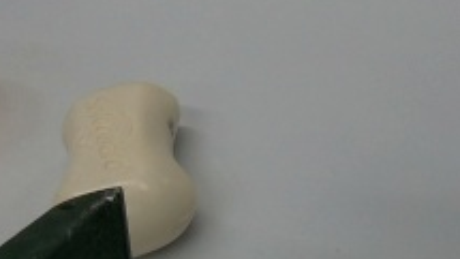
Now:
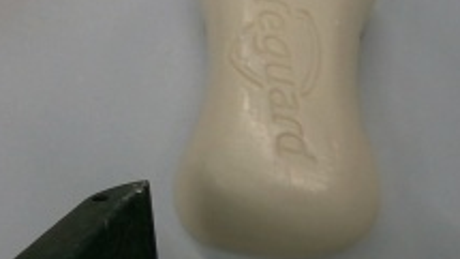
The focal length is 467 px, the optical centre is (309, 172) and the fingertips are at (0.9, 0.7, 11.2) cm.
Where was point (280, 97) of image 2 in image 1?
[106, 148]
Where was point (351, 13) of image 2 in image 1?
[152, 108]
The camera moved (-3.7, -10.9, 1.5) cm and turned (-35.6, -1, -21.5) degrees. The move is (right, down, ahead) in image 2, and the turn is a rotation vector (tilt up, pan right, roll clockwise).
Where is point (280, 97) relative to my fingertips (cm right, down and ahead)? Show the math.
Same point in image 1: (106, 148)
Lens distortion: small
With the camera's turn undone = (106, 148) rotated by (35.6, 1, 21.5) degrees = (146, -302)
Disparity in y = -302 − 97 = -399 px
Pixels from centre = -302 − 172 = -474 px
Depth = (focal length × move down − pixels from centre × move ahead) ÷ disparity = (467 × (-10.9) − (-474) × 1.5) ÷ (-399) = (-5090.3 − (-711)) ÷ (-399) = -4379.3 ÷ (-399) = 11.0 cm
Right of the camera = (x − centre x) × depth ÷ focal length = (280 − 309) × 11.0 ÷ 467 = -0.7 cm
Down from the camera = (y − centre y) × depth ÷ focal length = (97 − 172) × 11.0 ÷ 467 = -1.8 cm
Offset = (right, down, depth) − fingertips = (-0.7, -1.8, 11.0) − (0.9, 0.7, 11.2) = (-1.6, -2.5, -0.2) cm
Between the fingers? no
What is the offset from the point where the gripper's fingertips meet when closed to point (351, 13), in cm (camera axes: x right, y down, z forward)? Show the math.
Same point in image 1: (152, 108)
Lens distortion: small
With the camera's turn undone = (152, 108) rotated by (35.6, 1, 21.5) degrees = (216, -348)
Disparity in y = -348 − 13 = -361 px
Pixels from centre = -348 − 172 = -520 px
Depth = (focal length × move down − pixels from centre × move ahead) ÷ disparity = (467 × (-10.9) − (-520) × 1.5) ÷ (-361) = (-5090.3 − (-780)) ÷ (-361) = -4310.3 ÷ (-361) = 11.9 cm
Right of the camera = (x − centre x) × depth ÷ focal length = (351 − 309) × 11.9 ÷ 467 = 1.1 cm
Down from the camera = (y − centre y) × depth ÷ focal length = (13 − 172) × 11.9 ÷ 467 = -4.1 cm
Offset = (right, down, depth) − fingertips = (1.1, -4.1, 11.9) − (0.9, 0.7, 11.2) = (0.2, -4.8, 0.7) cm
Between the fingers? no
